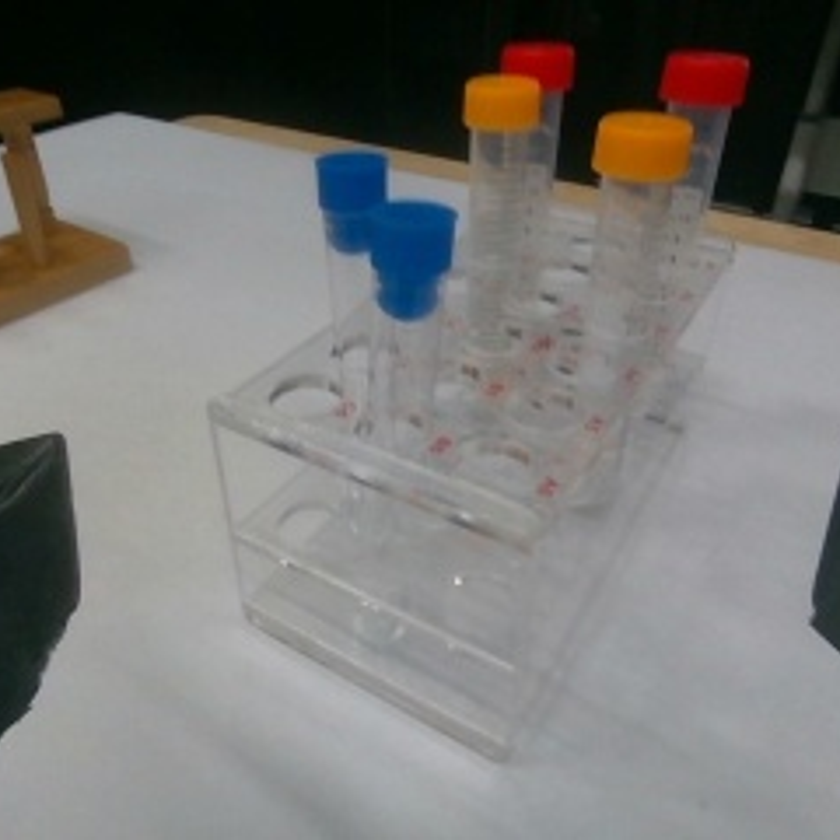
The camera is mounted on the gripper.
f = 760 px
[INFO] depth at the blue cap near (411, 222) (centimeters): 14
[INFO] approx. length of the blue cap near (411, 222) (centimeters): 2
[INFO] camera range to the red cap near (705, 78) (centimeters): 20
